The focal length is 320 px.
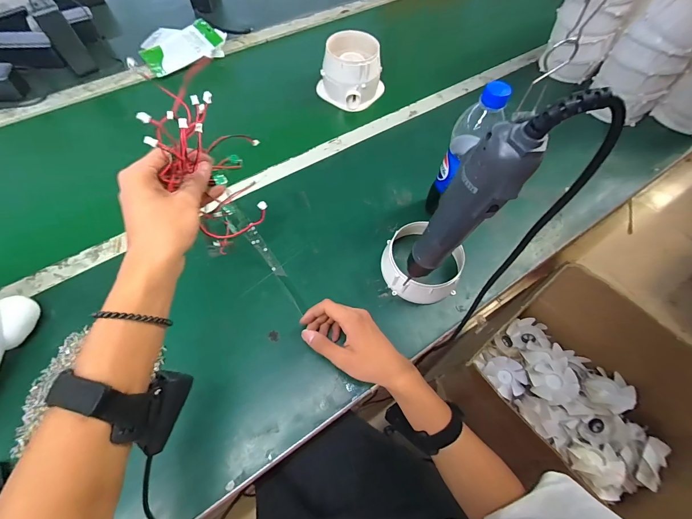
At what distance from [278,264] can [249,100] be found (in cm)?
51.7

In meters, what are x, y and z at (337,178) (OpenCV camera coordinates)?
(-0.016, -0.156, 0.612)

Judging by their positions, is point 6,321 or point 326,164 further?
point 326,164

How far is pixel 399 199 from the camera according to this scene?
0.585 metres

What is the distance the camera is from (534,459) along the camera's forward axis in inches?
22.38

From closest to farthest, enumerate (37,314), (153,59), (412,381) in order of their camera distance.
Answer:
(412,381)
(37,314)
(153,59)

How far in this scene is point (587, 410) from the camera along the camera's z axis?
2.591 ft

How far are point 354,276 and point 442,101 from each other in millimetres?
482

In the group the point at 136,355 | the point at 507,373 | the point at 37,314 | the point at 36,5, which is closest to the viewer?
the point at 136,355

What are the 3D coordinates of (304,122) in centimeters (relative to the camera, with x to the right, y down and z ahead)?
(-10.8, -35.1, 81.6)

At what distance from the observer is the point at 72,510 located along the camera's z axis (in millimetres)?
216

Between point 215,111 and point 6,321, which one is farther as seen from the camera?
point 215,111

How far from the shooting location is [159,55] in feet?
2.468

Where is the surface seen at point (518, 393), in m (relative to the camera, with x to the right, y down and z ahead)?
(0.465, 0.362, 0.855)

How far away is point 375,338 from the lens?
406mm

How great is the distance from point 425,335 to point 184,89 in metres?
0.771

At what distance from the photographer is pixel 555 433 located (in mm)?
810

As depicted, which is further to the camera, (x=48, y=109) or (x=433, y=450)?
(x=48, y=109)

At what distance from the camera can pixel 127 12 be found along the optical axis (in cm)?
90.3

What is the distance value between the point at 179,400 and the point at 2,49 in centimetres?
91.5

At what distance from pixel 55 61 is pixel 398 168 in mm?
823

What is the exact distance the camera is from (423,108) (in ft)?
2.349

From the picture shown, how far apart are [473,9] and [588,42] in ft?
2.146
